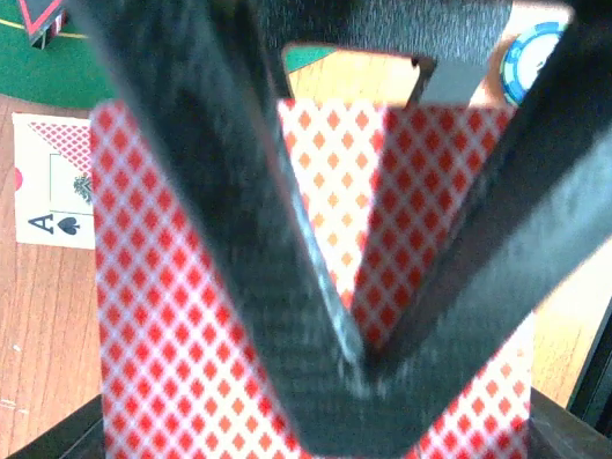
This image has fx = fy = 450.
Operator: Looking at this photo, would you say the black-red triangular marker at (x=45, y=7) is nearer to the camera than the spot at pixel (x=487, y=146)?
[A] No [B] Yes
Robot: [A]
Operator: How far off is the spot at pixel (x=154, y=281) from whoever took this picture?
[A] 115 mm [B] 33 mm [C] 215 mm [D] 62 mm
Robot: [D]
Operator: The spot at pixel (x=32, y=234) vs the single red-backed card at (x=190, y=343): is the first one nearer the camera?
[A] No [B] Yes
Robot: [A]
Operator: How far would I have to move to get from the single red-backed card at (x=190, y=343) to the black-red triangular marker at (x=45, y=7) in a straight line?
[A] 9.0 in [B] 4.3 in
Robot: [A]
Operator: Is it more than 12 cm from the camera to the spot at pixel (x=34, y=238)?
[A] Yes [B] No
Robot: [A]
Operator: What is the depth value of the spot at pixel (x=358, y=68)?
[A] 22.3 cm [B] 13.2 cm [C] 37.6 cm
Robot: [A]
